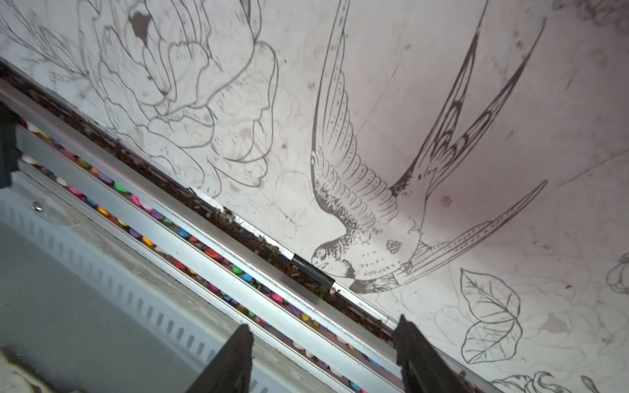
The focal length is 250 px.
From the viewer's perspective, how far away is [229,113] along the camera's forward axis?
14.9 centimetres

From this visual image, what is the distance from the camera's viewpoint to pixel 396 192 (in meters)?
0.14

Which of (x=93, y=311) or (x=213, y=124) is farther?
(x=93, y=311)

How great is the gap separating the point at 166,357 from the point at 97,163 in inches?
6.98

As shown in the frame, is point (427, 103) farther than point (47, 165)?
No

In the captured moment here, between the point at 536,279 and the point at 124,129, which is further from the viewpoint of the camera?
the point at 124,129

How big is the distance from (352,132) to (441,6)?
0.06 metres

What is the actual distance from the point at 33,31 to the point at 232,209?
16.7 cm

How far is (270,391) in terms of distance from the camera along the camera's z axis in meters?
0.22

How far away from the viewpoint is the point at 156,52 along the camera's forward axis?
149 millimetres

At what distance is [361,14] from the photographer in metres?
0.11

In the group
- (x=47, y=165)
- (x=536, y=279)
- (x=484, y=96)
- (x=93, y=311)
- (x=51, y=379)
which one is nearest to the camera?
(x=484, y=96)

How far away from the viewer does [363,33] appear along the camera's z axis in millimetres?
114

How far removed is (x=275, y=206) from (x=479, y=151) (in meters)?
0.11

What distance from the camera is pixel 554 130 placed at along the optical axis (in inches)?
4.13

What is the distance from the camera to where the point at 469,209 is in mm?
127

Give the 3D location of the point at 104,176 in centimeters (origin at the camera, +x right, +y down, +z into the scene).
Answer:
(-15.9, -1.4, 19.9)

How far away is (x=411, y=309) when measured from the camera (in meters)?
0.16

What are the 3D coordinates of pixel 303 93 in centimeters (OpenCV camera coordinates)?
(-0.5, -5.0, 13.2)

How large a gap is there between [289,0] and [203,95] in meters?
0.07

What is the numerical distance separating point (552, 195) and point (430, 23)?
93 mm

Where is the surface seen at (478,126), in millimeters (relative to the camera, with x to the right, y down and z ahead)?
(75, -30, 113)

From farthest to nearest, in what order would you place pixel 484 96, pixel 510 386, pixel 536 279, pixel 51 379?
pixel 51 379 → pixel 510 386 → pixel 536 279 → pixel 484 96
